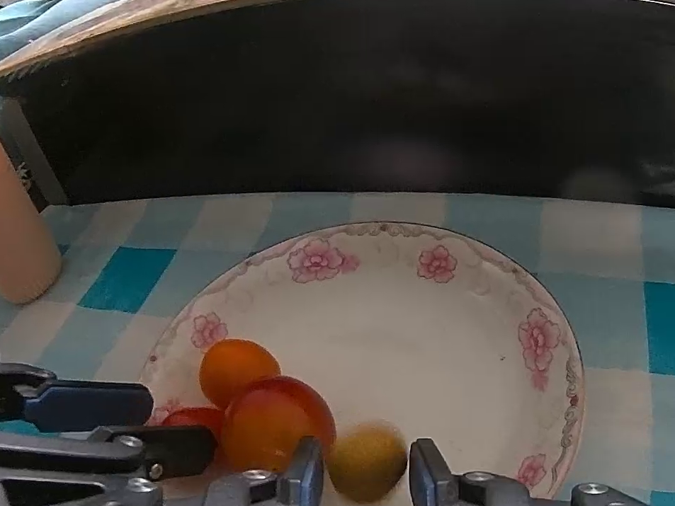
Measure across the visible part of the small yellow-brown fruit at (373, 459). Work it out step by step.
Real size ≈ 2.3 cm
Opposite edges: (333, 485), (404, 441)
Apparent size = √((404 - 333)² + (485 - 441)²) = 84 px
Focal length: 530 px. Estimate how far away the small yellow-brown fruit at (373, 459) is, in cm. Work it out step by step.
Distance from the camera = focal length · real size / apparent size = 530 · 2.3 / 84 = 14.5 cm
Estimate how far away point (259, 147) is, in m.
0.311
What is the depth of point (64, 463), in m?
0.116
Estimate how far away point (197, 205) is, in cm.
35.7
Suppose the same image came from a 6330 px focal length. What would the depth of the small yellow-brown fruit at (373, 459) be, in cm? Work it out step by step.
Distance from the camera = focal length · real size / apparent size = 6330 · 2.3 / 84 = 173.3 cm
